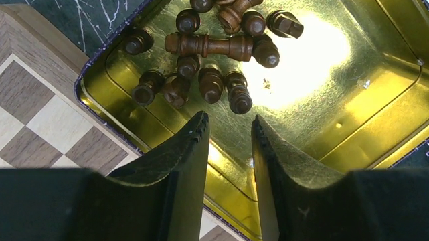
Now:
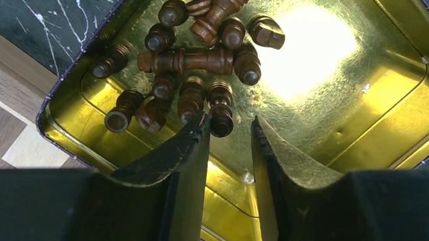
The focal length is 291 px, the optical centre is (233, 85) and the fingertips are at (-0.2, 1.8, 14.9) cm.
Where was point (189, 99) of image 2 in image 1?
[210, 81]
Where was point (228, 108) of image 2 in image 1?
[246, 90]
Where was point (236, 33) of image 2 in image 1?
[259, 22]
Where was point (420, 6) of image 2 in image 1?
[422, 9]
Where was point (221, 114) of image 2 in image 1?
[241, 93]
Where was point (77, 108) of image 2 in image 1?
[104, 82]
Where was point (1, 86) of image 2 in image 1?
[36, 55]
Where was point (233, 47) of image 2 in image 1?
[255, 35]
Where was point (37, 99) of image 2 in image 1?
[67, 70]
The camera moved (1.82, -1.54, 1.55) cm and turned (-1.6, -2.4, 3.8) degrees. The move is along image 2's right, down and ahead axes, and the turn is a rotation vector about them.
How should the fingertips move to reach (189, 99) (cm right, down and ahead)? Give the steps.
Same point in image 1: (210, 81)
Lens distortion: small
With the camera's turn undone = (210, 81) rotated by (1.6, 2.4, -3.8) degrees = (222, 74)
Disparity in x = 222 − 189 = 33 px
Pixels from centre = 222 − 233 = -11 px
Depth = (focal length × move right − pixels from centre × move ahead) ÷ disparity = (291 × 1.82 − (-11) × 1.55) ÷ 33 = (529.62 − (-17.05)) ÷ 33 = 546.67 ÷ 33 = 16.6 cm
Right of the camera = (x − centre x) × depth ÷ focal length = (189 − 233) × 16.6 ÷ 291 = -2.5 cm
Down from the camera = (y − centre y) × depth ÷ focal length = (99 − 85) × 16.6 ÷ 291 = 0.8 cm
From the fingertips = (right, down, depth) − fingertips = (-2.5, 0.8, 16.6) − (-0.2, 1.8, 14.9) = (-2.3, -1.0, 1.7) cm
Between the fingers? no
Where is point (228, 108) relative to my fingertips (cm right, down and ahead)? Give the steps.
Same point in image 1: (246, 90)
Lens distortion: small
With the camera's turn undone = (246, 90) rotated by (1.6, 2.4, -3.8) degrees = (258, 81)
Disparity in x = 258 − 228 = 30 px
Pixels from centre = 258 − 233 = 25 px
Depth = (focal length × move right − pixels from centre × move ahead) ÷ disparity = (291 × 1.82 − 25 × 1.55) ÷ 30 = (529.62 − 38.75) ÷ 30 = 490.87 ÷ 30 = 16.4 cm
Right of the camera = (x − centre x) × depth ÷ focal length = (228 − 233) × 16.4 ÷ 291 = -0.3 cm
Down from the camera = (y − centre y) × depth ÷ focal length = (108 − 85) × 16.4 ÷ 291 = 1.3 cm
From the fingertips = (right, down, depth) − fingertips = (-0.3, 1.3, 16.4) − (-0.2, 1.8, 14.9) = (-0.1, -0.5, 1.5) cm
Between the fingers? maybe
